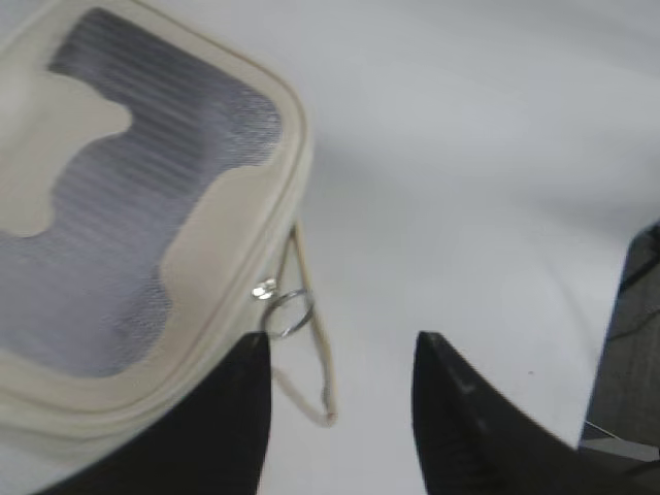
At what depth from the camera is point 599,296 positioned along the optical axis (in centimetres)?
34.7

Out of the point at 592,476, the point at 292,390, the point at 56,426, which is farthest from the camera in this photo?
the point at 292,390

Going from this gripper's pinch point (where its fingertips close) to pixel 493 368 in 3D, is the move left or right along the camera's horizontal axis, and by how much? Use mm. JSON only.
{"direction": "right", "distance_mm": 99}

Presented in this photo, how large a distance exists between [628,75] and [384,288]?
30.9cm

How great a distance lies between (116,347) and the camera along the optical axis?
169 millimetres

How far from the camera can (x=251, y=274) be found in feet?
0.607

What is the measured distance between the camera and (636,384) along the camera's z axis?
998mm

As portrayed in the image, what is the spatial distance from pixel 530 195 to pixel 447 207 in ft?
0.218

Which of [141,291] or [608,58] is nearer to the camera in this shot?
[141,291]

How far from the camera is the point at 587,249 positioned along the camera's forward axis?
14.35 inches

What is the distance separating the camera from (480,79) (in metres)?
0.445

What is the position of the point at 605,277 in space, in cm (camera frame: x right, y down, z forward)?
(19.0, 3.3, 35.4)

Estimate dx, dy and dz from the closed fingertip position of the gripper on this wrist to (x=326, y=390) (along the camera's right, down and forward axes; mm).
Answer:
(-5, 61, 188)

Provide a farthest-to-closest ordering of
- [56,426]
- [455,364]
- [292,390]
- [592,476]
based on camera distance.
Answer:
1. [292,390]
2. [56,426]
3. [455,364]
4. [592,476]

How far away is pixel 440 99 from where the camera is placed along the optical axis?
432mm

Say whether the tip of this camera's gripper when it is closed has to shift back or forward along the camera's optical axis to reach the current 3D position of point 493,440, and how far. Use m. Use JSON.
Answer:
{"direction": "back", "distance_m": 0.045}

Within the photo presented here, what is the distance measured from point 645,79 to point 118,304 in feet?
1.554

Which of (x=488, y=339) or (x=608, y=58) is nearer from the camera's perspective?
(x=488, y=339)

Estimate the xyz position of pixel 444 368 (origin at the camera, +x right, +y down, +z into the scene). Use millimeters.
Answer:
(22, 26, 97)

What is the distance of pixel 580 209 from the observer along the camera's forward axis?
38.1 cm

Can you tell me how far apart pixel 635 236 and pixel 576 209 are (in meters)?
0.045

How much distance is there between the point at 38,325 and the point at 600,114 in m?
0.434

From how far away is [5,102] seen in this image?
206 mm

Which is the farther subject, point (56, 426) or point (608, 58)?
point (608, 58)

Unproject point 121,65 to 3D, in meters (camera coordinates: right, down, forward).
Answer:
(-0.091, -0.072, 0.223)

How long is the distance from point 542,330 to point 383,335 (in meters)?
0.105

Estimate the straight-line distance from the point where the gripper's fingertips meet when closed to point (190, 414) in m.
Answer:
0.046
